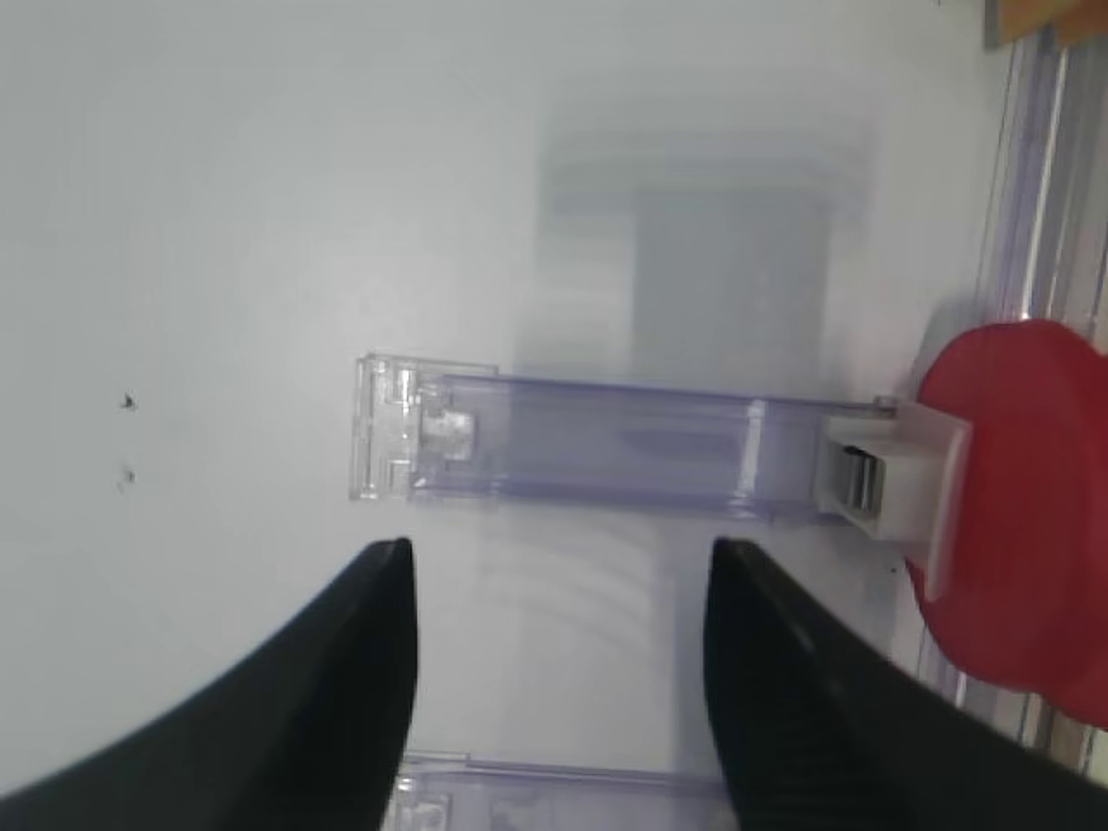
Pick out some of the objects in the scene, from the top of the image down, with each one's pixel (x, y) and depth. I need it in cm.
1. clear plastic rail: [428, 428]; 23.2 cm
2. white plastic block: [899, 480]; 19.3 cm
3. red round object: [1024, 605]; 16.8 cm

